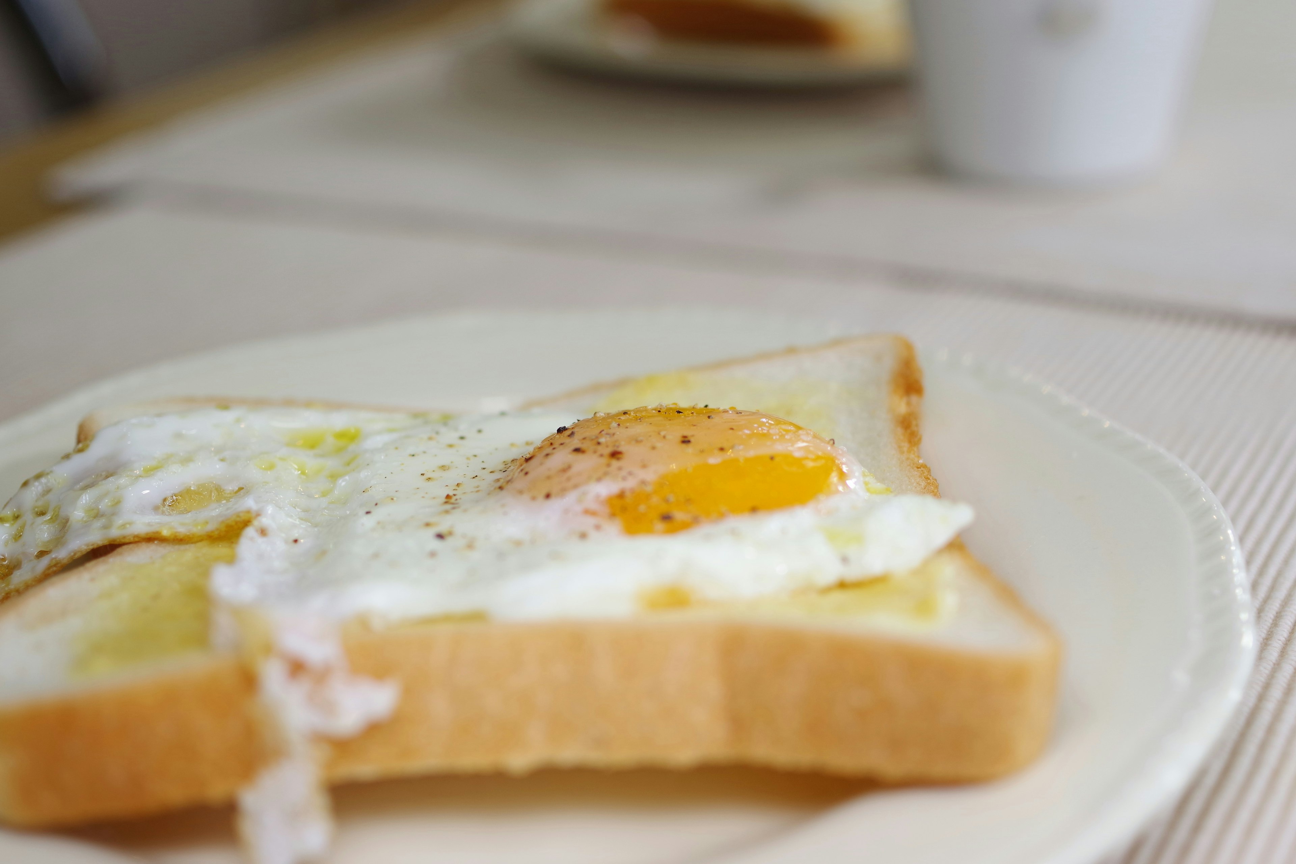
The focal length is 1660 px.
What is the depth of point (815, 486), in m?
0.209
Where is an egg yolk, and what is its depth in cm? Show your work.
Location: (679, 465)
Opposite edges: (511, 468), (842, 463)
Size in pixels = sqrt((842 - 511)^2 + (468 - 463)^2) = 331 px
Actual size ≈ 4.2 cm
Distance = focal length * actual size / size in pixels = 1660 * 4.2 / 331 = 21.1 cm
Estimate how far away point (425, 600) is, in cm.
19.2
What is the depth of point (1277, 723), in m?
0.196
